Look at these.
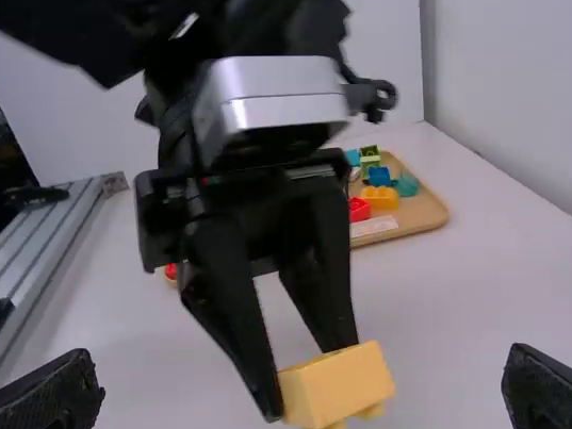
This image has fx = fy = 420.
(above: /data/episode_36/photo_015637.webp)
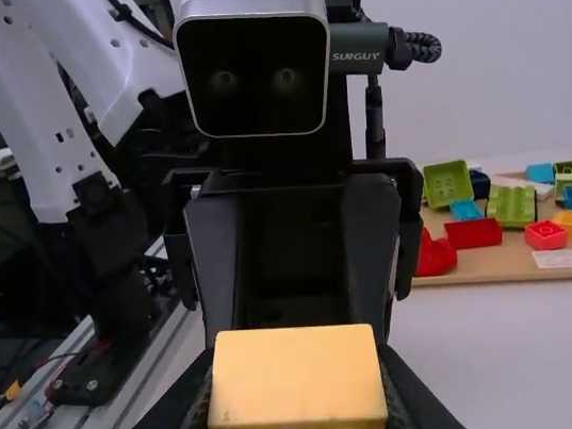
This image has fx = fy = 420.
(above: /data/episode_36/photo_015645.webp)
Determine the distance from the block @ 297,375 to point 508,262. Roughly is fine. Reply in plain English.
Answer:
Roughly 0.47 meters.
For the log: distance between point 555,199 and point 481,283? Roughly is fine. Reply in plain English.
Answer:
roughly 0.21 meters
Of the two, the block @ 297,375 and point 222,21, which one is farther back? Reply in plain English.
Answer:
Point 222,21, it's more distant.
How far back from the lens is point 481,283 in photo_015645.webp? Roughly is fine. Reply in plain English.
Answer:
Depth: 0.46 meters.
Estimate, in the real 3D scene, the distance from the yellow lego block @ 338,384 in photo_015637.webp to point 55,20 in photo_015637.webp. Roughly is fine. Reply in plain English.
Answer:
Approximately 0.20 meters.
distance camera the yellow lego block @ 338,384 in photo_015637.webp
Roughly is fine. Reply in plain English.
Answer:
The yellow lego block @ 338,384 in photo_015637.webp sits about 0.14 meters away.
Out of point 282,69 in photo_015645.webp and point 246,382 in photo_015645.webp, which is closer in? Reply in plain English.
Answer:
Point 246,382 in photo_015645.webp sits closer.
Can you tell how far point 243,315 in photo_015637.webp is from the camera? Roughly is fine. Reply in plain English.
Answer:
It's roughly 0.16 meters from the lens.
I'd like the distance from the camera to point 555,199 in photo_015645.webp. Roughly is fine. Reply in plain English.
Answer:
The depth is 0.57 meters.
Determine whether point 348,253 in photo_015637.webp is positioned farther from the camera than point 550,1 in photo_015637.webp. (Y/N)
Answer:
N
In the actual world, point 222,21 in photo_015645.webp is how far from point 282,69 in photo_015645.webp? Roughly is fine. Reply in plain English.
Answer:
~0.02 meters
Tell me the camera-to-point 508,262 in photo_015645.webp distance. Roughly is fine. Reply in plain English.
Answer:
It's about 0.47 meters away.
